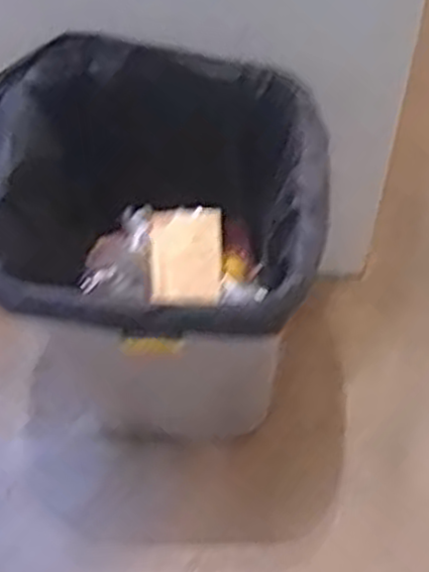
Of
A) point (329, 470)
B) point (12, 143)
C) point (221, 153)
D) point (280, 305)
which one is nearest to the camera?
point (280, 305)

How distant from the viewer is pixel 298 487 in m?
1.311

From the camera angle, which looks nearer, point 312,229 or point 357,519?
point 312,229

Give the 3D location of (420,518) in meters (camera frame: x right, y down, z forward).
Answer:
(0.335, 0.379, 1.273)

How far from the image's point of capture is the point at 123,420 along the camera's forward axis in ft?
4.371

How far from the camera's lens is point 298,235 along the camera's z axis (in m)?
1.011

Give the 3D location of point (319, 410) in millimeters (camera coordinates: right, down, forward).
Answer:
(179, 213, 1367)

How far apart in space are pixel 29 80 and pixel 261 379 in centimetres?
56.9

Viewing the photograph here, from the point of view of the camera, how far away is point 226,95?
113.8cm

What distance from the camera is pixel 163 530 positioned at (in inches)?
50.45

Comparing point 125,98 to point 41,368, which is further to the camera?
point 41,368

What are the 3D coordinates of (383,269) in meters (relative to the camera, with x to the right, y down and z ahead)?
(0.317, -0.031, 1.507)

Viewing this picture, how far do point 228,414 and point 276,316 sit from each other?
1.348 ft

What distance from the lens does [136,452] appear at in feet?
4.349

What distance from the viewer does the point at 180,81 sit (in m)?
1.128

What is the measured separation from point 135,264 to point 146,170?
6.33 inches

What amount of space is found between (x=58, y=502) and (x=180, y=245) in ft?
1.523

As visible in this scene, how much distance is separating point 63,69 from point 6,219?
210mm

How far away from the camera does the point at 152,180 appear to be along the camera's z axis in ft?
3.963

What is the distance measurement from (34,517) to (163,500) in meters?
0.207

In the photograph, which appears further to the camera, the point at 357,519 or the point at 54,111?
the point at 357,519

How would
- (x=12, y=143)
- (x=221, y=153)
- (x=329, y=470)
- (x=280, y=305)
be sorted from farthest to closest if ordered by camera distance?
(x=329, y=470), (x=221, y=153), (x=12, y=143), (x=280, y=305)

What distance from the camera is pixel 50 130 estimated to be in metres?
1.124
